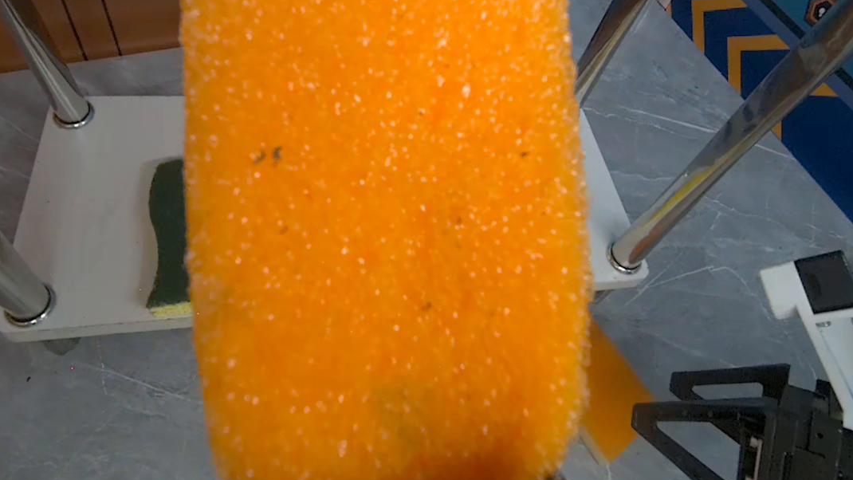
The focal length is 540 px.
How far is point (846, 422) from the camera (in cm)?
29.3
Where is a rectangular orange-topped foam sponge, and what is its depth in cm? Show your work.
Pixel: (391, 252)
Edges: (191, 289), (588, 275)
Apparent size = sqrt((588 - 191)**2 + (289 - 275)**2) = 397 px
Physical size ~ 6.4 cm
Distance from the camera = focal length * physical size / apparent size = 540 * 6.4 / 397 = 8.7 cm
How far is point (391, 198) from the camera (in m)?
0.087
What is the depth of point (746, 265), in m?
0.569
